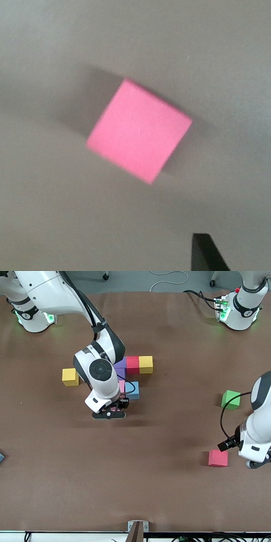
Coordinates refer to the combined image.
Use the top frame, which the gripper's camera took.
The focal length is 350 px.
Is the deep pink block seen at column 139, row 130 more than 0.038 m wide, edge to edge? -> yes
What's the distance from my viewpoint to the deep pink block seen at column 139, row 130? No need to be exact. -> approx. 26 cm
